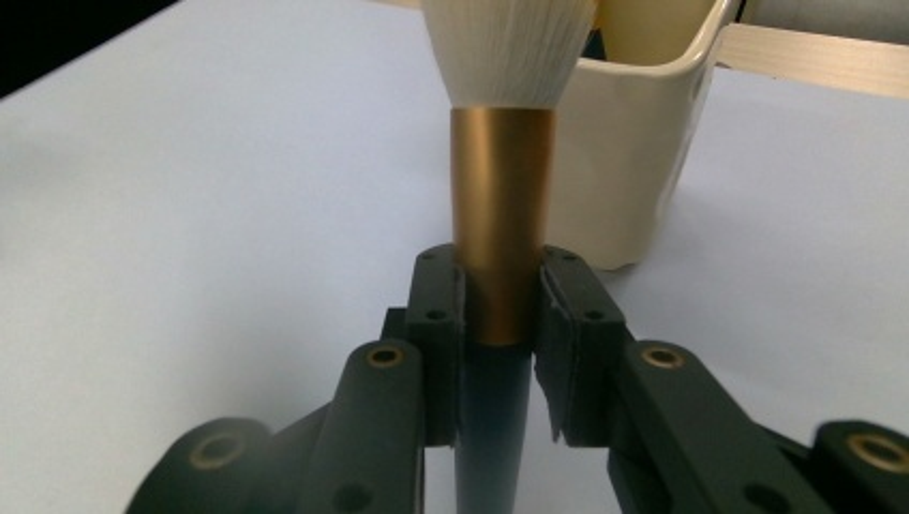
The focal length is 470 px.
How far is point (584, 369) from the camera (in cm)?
7.5
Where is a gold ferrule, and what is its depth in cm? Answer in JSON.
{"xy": [500, 135], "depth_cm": 7.9}
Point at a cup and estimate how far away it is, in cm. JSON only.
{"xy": [633, 101], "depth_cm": 14.6}
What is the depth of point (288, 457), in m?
0.06
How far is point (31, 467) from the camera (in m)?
0.21
